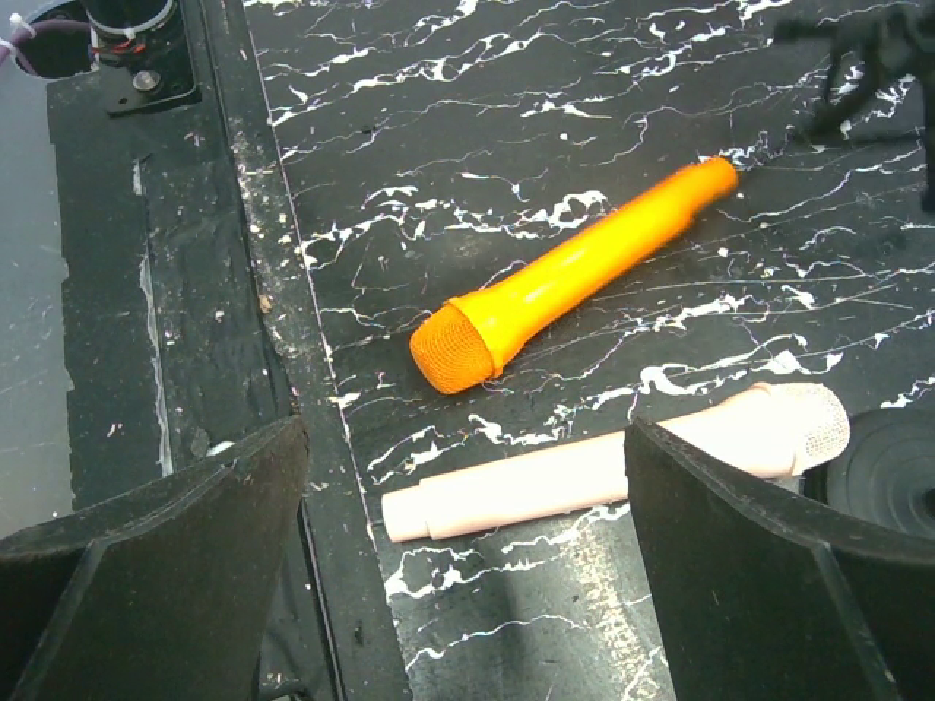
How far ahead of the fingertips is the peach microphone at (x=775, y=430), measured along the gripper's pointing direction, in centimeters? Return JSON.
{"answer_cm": 7.0}
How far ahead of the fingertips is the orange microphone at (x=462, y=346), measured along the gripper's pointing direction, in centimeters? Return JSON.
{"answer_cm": 11.4}
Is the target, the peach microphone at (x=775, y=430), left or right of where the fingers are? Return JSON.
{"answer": "right"}
